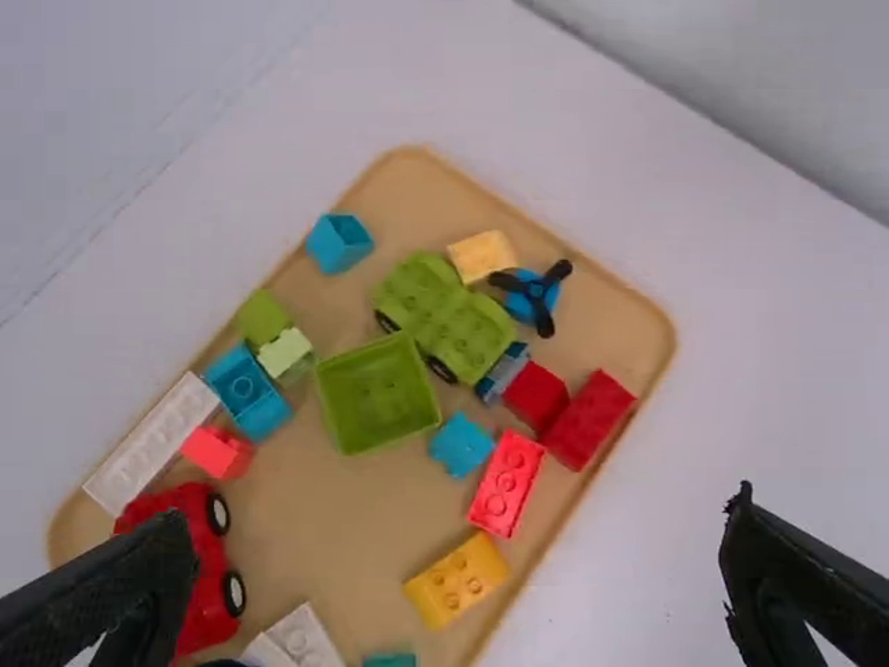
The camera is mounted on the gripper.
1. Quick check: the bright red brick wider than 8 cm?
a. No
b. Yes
a
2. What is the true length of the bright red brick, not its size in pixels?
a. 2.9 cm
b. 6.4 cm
b
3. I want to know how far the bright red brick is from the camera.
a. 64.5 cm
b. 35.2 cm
b
